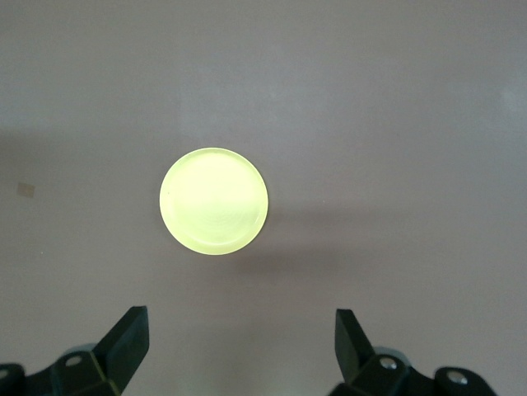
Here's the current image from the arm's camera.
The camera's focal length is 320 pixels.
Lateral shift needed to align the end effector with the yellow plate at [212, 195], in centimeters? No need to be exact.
left by 8
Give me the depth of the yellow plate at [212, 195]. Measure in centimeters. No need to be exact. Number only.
56
